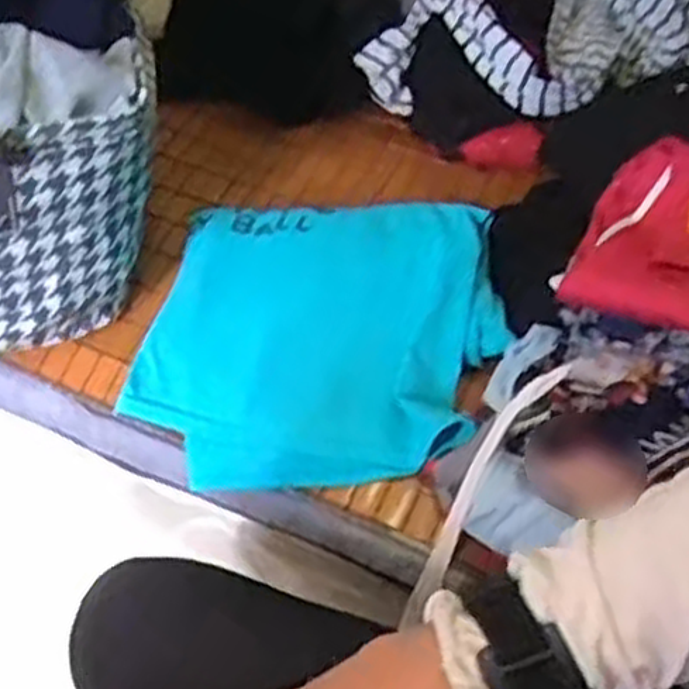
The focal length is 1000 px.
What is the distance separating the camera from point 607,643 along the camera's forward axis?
392 mm

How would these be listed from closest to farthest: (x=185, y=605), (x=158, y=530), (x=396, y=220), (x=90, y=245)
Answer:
(x=185, y=605) → (x=90, y=245) → (x=396, y=220) → (x=158, y=530)

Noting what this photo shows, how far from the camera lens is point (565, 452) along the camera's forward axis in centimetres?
59.7

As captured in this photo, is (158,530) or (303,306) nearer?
(303,306)

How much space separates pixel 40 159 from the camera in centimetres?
60.6

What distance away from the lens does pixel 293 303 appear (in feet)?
2.421

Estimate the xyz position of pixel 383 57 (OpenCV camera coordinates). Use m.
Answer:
(0.033, -0.249, 0.876)

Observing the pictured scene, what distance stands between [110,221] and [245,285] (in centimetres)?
11.8

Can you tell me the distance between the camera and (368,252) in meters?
0.743

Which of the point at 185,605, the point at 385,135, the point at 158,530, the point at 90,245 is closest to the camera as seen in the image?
the point at 185,605

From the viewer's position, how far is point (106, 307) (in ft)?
2.426

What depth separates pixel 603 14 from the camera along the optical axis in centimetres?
99.4

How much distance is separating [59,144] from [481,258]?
1.031 ft

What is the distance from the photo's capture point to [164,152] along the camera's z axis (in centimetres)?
86.2

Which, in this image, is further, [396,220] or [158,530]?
[158,530]

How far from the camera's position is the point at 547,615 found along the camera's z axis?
0.396 m

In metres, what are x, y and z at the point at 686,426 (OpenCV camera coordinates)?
(0.179, 0.043, 0.555)

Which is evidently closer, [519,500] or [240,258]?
[519,500]

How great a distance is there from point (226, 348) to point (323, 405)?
0.269ft

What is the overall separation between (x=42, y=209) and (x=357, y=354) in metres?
0.239

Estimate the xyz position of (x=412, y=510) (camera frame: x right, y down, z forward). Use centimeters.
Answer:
(4.4, 11.1, 68.1)

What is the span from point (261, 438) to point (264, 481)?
0.029 m

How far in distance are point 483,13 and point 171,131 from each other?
11.19 inches
